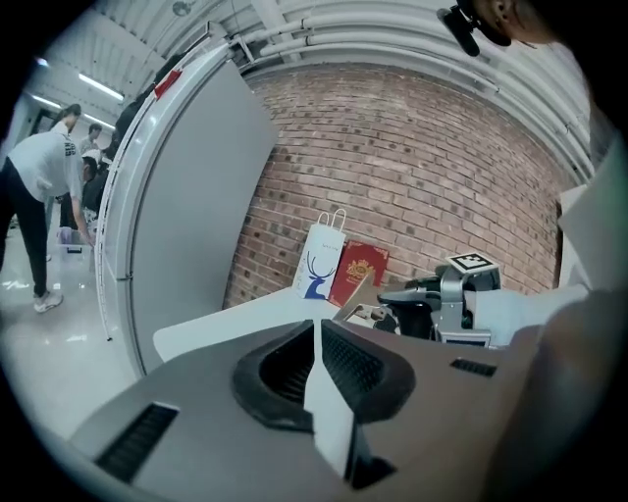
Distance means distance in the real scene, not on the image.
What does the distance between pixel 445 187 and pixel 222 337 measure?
3.158 ft

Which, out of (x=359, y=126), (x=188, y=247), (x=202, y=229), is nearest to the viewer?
(x=188, y=247)

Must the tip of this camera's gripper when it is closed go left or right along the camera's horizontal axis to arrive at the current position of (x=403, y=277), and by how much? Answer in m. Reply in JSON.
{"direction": "right", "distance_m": 0.377}

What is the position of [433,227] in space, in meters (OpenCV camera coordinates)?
(0.527, -0.097, 0.551)

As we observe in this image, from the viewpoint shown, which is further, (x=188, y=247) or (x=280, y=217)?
(x=280, y=217)

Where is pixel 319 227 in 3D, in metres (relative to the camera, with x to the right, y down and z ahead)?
(0.018, -0.078, 0.524)

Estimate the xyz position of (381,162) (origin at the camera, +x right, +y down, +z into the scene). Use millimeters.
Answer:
(323, -425, 621)

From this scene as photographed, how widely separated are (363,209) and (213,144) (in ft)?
2.146

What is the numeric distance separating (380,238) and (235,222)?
0.678 m

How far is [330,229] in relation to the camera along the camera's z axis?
0.526 m

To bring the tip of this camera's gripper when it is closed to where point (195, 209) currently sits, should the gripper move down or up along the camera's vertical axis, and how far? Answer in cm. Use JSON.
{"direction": "up", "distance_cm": 20.0}

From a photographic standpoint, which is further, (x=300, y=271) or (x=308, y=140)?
(x=308, y=140)

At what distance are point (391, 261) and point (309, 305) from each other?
38.9 cm

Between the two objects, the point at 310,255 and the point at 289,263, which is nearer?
the point at 310,255

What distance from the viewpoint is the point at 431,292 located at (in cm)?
16.8

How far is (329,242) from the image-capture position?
1.752ft

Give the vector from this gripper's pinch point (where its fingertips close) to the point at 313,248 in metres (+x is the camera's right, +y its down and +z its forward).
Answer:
(-0.011, -0.058, 0.416)

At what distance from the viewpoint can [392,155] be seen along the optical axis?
60.7cm

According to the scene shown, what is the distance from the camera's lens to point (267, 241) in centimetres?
75.1

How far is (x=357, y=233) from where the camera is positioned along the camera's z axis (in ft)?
2.093

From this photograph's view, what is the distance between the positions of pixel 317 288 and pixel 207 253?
489mm

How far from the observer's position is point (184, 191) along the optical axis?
0.377 m

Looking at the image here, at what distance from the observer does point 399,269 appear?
1.913 feet

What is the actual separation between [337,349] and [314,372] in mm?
194

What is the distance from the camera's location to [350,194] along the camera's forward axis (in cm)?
65.3

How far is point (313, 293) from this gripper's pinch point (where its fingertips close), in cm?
44.3

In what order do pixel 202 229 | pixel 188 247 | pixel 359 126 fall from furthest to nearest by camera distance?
pixel 359 126 > pixel 202 229 > pixel 188 247
